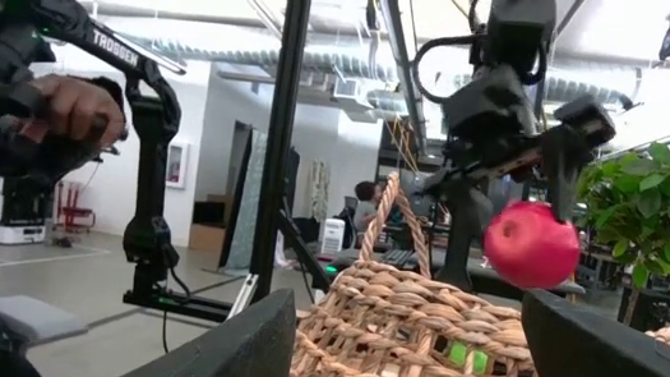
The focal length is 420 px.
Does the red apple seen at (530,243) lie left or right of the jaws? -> right
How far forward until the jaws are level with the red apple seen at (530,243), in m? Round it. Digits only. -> 0.23
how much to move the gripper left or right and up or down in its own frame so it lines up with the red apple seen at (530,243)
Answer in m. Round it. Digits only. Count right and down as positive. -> [0.12, 0.07]
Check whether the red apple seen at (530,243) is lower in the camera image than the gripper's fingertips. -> no
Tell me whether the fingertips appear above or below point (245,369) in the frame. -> above
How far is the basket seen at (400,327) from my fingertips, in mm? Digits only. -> 127
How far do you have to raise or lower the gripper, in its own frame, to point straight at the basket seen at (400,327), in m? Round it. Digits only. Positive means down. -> 0.07
